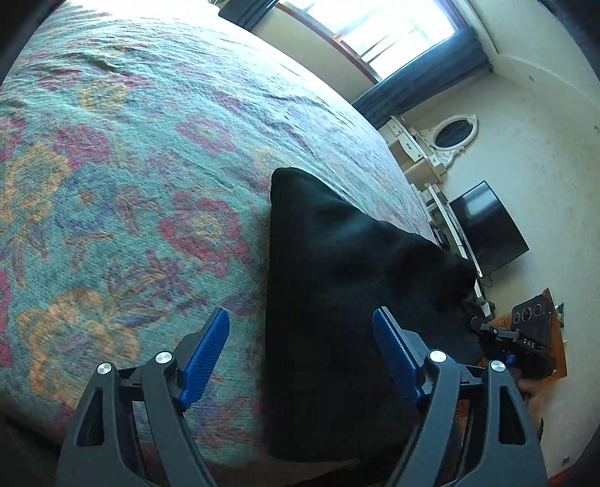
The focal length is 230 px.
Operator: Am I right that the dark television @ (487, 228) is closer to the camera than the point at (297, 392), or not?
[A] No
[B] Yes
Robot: A
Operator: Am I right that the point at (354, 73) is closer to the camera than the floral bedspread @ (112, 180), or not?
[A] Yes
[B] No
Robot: B
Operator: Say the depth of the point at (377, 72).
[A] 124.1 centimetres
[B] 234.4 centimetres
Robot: B
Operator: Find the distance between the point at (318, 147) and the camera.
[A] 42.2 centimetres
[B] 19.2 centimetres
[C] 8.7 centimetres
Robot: A
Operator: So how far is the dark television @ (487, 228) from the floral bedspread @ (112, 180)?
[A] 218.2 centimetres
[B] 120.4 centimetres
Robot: A
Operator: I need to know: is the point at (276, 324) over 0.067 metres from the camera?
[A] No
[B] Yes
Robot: B
